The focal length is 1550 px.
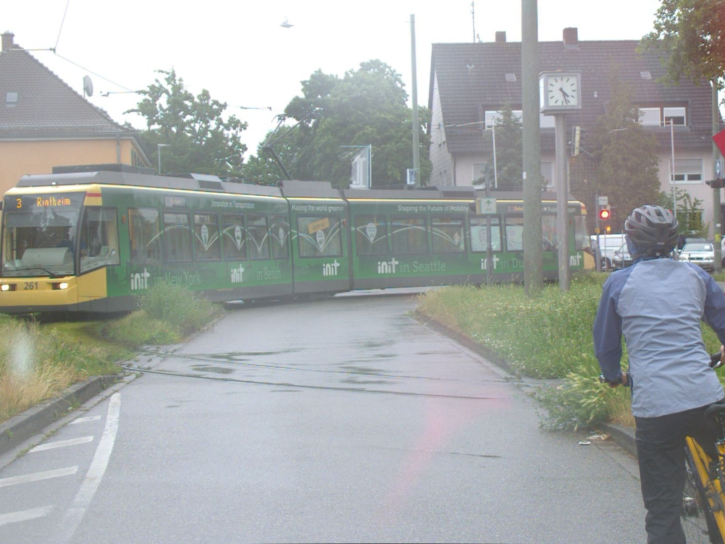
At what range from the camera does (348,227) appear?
151ft

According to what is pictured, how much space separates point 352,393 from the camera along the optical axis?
613 inches

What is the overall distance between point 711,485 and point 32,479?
15.2 feet

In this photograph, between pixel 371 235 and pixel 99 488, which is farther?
pixel 371 235

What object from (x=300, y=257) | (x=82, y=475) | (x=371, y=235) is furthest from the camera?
(x=371, y=235)

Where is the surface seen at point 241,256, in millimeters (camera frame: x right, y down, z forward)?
(-3059, -389, 39379)

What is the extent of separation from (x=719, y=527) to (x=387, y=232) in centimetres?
4141

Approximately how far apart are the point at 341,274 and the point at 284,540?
37.5 m

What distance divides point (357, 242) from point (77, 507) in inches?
1491

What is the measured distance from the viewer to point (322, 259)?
4469 cm

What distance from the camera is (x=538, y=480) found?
9.92m

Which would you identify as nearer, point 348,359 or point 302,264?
point 348,359

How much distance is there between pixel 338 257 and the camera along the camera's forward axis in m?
45.4

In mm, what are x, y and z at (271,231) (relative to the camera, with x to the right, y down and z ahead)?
(-2426, -1058, 41213)

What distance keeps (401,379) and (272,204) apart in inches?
971

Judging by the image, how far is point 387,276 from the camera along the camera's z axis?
155 ft

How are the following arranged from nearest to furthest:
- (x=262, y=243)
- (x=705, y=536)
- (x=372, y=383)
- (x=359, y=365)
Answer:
(x=705, y=536) → (x=372, y=383) → (x=359, y=365) → (x=262, y=243)

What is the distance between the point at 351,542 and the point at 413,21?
6200 cm

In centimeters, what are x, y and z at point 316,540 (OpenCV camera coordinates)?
(-24, 138, 803)

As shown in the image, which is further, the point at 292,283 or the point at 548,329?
the point at 292,283

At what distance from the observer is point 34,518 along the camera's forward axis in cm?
874

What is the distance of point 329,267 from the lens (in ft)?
148

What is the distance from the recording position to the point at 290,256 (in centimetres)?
4259
